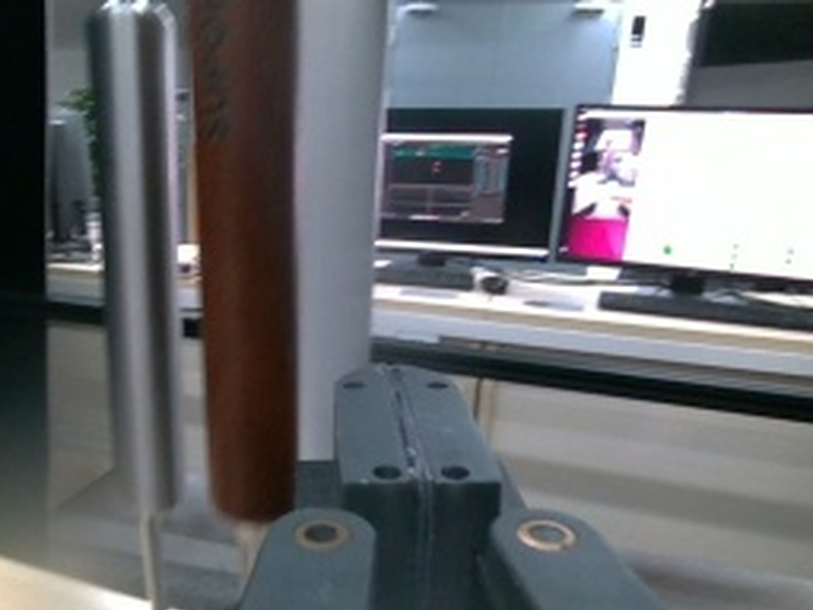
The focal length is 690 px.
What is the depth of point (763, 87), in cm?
387.5
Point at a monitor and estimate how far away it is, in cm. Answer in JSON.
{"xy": [468, 157], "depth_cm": 167.8}
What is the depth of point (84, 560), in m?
1.782
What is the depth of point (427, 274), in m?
1.738
